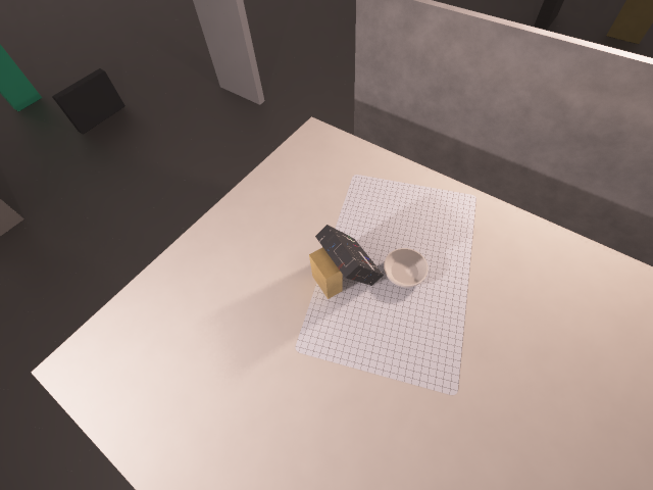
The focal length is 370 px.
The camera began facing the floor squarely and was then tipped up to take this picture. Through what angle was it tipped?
about 33°

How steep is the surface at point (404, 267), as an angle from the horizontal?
about 0°

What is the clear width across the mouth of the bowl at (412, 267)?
about 80 millimetres

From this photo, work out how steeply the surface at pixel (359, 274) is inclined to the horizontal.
about 90°

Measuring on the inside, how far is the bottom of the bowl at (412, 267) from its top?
about 19 millimetres

